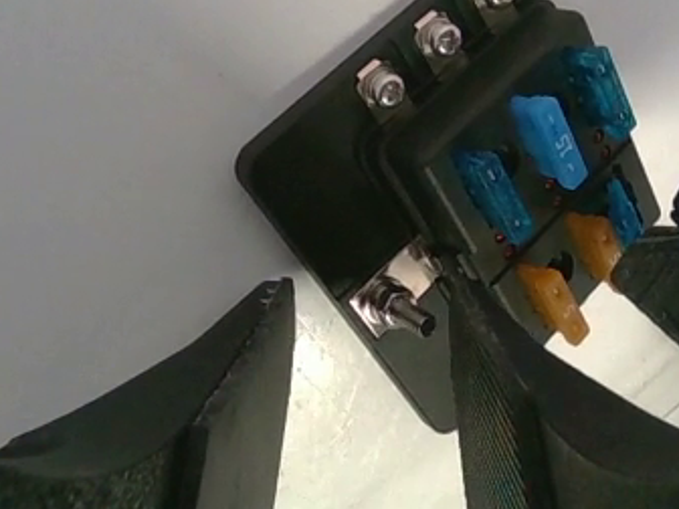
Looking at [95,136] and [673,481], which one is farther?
[95,136]

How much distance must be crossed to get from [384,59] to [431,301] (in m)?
0.053

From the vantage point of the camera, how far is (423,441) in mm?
188

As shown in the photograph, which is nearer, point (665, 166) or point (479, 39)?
point (479, 39)

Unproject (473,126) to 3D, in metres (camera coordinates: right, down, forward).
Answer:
(0.024, -0.023, 0.140)

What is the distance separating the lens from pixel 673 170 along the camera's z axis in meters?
0.206

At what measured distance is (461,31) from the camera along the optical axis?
0.149m

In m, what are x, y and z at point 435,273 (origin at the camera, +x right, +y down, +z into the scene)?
(0.020, 0.004, 0.166)

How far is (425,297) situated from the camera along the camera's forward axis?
0.548 feet

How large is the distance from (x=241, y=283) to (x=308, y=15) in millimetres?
51

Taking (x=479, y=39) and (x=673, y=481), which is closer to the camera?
(x=673, y=481)

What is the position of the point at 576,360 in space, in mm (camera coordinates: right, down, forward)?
(63, 28, 208)

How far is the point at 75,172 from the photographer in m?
0.129

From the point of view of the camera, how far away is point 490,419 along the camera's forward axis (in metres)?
0.094

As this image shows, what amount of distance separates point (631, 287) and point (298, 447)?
2.98 inches

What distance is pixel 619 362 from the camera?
8.58 inches

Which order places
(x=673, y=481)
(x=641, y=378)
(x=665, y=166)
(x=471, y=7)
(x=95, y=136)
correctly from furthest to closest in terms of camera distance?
(x=641, y=378) > (x=665, y=166) > (x=471, y=7) > (x=95, y=136) > (x=673, y=481)

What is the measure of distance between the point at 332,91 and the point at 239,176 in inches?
0.89

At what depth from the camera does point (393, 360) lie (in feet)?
0.556

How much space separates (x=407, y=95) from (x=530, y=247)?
3.9 cm

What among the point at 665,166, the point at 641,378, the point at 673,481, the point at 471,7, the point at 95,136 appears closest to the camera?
the point at 673,481

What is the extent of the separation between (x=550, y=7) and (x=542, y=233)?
0.144 feet

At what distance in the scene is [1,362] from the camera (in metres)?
0.133
